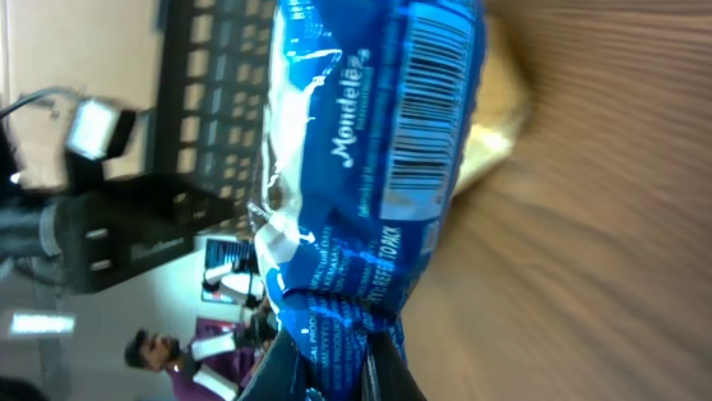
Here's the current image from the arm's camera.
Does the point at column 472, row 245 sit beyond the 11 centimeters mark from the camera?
Yes.
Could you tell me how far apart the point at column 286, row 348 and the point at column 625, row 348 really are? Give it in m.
My estimate is 0.137 meters.
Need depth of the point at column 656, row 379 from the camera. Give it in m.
That's 0.142 meters.
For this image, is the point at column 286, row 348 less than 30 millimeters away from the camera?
No.
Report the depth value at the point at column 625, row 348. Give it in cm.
Its depth is about 15.4 centimeters.
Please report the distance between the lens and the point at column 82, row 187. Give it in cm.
29.4 centimeters.
